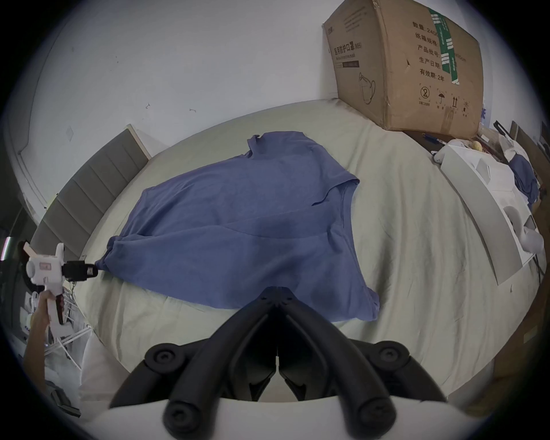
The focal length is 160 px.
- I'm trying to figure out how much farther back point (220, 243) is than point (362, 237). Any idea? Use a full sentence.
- From the viewpoint, point (220, 243) is farther than point (362, 237) by approximately 3.7cm.
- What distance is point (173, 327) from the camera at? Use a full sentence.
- The image puts point (173, 327) at a depth of 16.7cm.
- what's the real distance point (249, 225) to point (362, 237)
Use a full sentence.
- As the crow flies, point (249, 225) to point (362, 237) is 15.8cm.
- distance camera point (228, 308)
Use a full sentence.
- From where the picture was taken, point (228, 308) is about 17.3cm away.
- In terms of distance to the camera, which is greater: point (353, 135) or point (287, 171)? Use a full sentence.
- From the camera's viewpoint, the farther of point (353, 135) and point (287, 171) is point (353, 135).
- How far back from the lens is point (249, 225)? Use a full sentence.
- Seen from the camera, point (249, 225) lies at a depth of 23.8cm.
